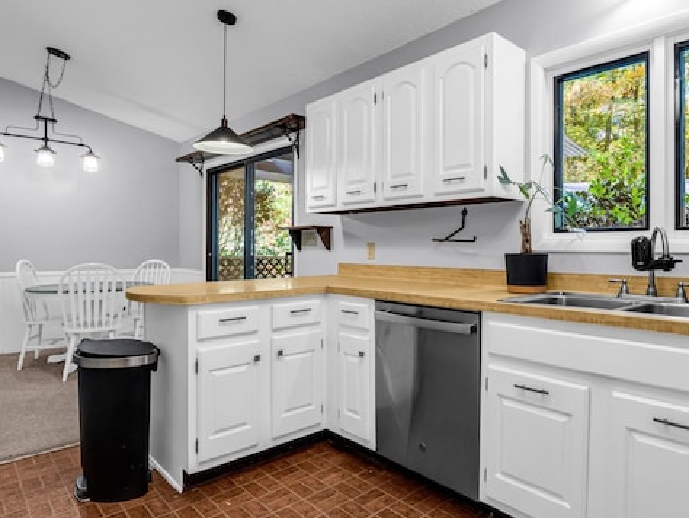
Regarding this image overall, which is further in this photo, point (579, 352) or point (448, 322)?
point (448, 322)

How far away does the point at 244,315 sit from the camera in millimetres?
2383

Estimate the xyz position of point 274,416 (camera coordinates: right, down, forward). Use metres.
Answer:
(-0.36, 0.83, 2.51)

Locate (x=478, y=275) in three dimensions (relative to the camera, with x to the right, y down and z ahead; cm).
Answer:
(79, 10, 268)

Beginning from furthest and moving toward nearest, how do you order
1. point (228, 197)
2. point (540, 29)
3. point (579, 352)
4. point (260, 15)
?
point (228, 197) > point (260, 15) > point (540, 29) > point (579, 352)

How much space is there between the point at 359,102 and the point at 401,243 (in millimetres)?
946

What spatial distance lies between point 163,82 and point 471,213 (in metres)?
3.32

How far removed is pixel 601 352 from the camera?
1507 millimetres

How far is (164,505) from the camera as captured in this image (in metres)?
2.15

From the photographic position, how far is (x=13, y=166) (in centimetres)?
522

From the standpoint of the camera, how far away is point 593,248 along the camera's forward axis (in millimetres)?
2191

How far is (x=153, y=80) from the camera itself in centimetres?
453

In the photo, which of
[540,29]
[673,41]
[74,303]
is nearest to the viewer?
[673,41]

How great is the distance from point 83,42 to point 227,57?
51.5 inches

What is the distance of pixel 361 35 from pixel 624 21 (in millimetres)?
1637

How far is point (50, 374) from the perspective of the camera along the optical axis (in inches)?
171

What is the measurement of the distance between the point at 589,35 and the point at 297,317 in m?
2.06

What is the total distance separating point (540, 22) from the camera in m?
2.38

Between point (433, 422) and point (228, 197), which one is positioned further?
point (228, 197)

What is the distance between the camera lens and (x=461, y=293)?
7.28ft

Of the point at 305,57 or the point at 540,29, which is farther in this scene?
the point at 305,57

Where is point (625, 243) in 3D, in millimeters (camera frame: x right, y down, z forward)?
(1312, -70, 2089)

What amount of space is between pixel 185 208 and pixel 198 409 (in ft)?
14.1
